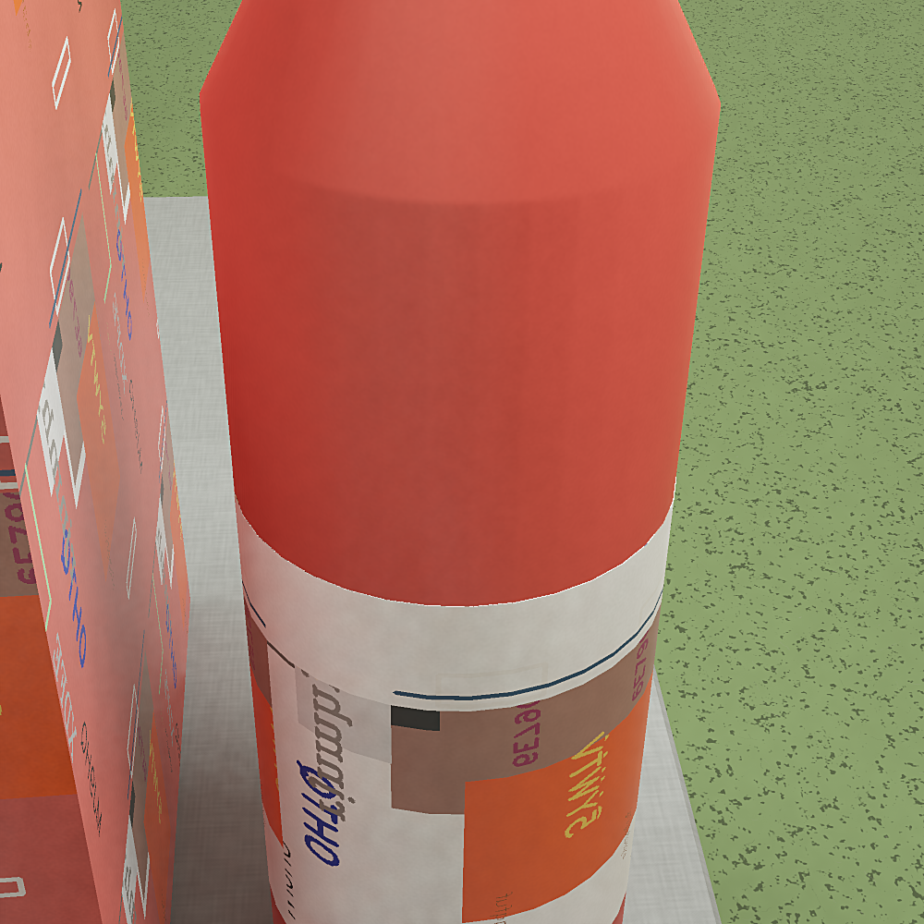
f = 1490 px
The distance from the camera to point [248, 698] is 46.3 centimeters.
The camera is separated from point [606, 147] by 22.3 centimeters.
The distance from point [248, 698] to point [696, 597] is 118.0 centimeters.
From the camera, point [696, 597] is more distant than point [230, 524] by 106.2 centimeters.
